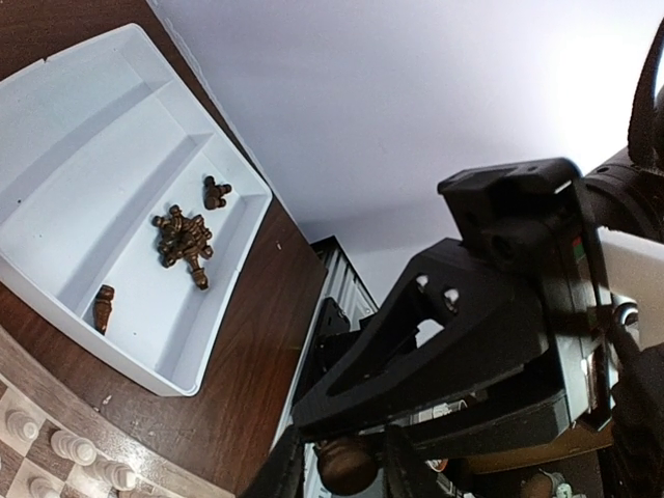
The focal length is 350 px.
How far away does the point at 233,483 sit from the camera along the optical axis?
27.8 cm

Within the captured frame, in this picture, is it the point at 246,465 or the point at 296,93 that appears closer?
the point at 246,465

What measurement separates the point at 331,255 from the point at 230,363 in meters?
0.311

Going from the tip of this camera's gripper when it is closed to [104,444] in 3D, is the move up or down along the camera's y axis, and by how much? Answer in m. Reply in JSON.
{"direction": "down", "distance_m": 0.070}

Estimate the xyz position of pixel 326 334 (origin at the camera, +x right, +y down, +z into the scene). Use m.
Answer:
(-0.021, 0.107, 0.489)

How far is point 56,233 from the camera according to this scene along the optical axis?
0.668 feet

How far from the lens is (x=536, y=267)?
0.075 metres

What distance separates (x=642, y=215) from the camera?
0.093m

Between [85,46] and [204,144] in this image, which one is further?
[204,144]

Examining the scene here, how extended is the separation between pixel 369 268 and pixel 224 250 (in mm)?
347

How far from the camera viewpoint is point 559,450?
214.4 cm

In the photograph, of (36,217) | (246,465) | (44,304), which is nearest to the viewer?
(44,304)

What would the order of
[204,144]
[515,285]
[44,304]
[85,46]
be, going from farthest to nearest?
[204,144], [85,46], [44,304], [515,285]

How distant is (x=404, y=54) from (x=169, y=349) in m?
0.449

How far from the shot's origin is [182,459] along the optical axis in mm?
243

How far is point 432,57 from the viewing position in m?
0.410

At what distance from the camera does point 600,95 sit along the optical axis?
377 mm

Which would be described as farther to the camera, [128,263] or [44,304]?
[128,263]

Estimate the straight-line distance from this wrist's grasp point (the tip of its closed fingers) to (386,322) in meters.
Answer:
0.044

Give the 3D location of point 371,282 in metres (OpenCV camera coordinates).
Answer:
(0.060, 0.045, 0.676)

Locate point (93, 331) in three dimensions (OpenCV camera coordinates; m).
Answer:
(-0.159, 0.046, 0.184)

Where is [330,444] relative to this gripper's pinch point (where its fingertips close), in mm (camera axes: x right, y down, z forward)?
(-4, -1, -4)

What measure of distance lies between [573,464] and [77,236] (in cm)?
357.4

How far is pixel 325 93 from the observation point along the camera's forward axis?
0.467 metres

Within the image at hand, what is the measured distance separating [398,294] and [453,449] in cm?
5.8

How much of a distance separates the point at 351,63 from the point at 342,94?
4.8 centimetres

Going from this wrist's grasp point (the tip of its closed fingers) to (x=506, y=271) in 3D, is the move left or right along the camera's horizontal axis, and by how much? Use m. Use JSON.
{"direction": "right", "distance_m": 0.043}
